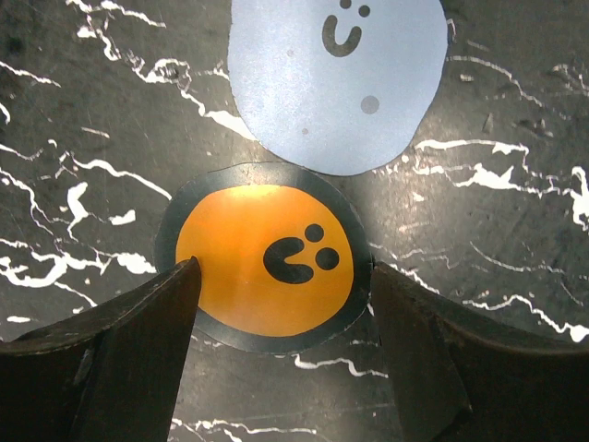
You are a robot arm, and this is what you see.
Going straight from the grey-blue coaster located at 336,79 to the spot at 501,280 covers 10.8 centimeters.
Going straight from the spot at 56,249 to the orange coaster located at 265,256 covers 9.0 centimeters.
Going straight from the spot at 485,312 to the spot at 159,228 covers 14.3 centimeters.
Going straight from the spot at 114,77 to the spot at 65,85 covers 2.0 centimeters.
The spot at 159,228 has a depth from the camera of 15.0 centimeters.
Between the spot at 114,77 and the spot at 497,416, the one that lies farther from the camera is the spot at 114,77.
